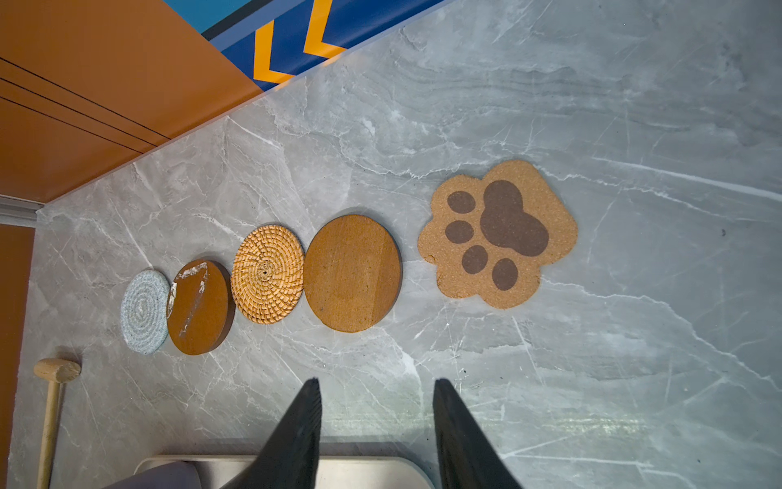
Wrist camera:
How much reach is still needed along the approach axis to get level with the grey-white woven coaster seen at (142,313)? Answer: Approx. 23 centimetres.
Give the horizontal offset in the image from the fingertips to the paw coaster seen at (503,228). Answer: About 10 centimetres right, I think.
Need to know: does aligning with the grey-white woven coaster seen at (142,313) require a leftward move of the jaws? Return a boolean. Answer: True
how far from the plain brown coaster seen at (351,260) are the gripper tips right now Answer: About 19 centimetres.
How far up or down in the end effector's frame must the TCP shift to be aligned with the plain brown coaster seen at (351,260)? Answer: Shift 5 centimetres down.
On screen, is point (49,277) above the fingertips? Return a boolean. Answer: True.
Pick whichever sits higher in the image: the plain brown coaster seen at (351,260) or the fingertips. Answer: In the image, the plain brown coaster seen at (351,260) appears higher than the fingertips.
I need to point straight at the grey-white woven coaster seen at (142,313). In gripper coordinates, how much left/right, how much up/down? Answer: Shift 34 centimetres left and 17 centimetres down.
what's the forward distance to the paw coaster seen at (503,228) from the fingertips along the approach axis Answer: 15 centimetres or so.
